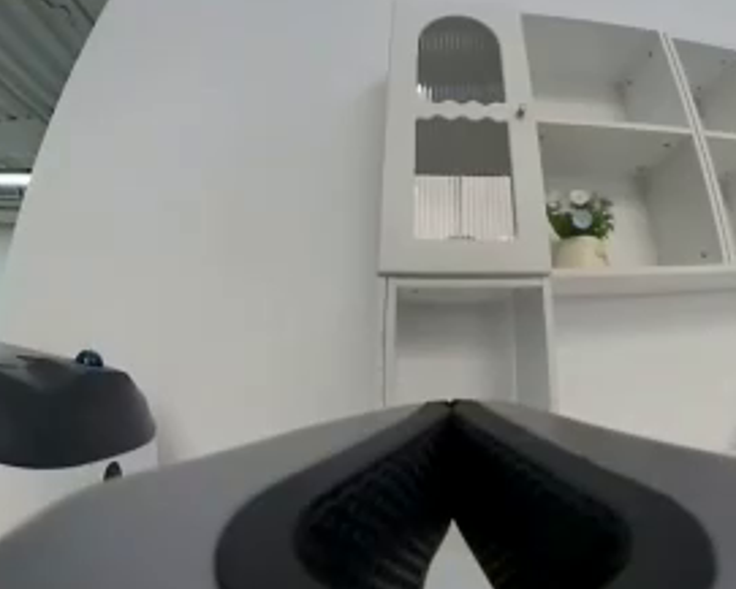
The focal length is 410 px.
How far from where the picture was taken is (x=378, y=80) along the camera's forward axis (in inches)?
40.95

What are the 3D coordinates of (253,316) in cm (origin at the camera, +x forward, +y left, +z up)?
(97.0, 26.3, -5.3)

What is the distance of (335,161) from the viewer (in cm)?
101.0

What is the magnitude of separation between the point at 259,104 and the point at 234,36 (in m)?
0.305

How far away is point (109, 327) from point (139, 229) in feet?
0.845

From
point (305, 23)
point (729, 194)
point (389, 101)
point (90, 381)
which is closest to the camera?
point (90, 381)

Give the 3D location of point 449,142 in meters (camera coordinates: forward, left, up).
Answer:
(0.709, -0.146, 0.280)

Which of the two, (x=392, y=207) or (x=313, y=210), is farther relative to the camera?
(x=313, y=210)

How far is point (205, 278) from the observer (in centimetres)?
99.8

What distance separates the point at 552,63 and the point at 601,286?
0.634 metres

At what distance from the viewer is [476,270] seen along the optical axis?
26.16 inches

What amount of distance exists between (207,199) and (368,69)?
0.565m

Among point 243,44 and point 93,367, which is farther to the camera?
point 243,44

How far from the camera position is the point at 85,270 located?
41.15 inches

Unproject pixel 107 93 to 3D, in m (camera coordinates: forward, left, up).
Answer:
(1.146, 0.864, 0.592)

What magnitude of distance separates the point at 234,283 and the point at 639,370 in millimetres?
983

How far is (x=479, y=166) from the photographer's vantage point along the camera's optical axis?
694 mm

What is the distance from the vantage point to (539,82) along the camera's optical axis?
980 millimetres

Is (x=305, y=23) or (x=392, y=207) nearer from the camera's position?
(x=392, y=207)

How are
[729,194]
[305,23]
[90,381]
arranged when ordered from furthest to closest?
1. [305,23]
2. [729,194]
3. [90,381]

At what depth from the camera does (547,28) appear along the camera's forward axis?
793mm

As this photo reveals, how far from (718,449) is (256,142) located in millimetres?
1430

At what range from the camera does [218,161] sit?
1.047 metres
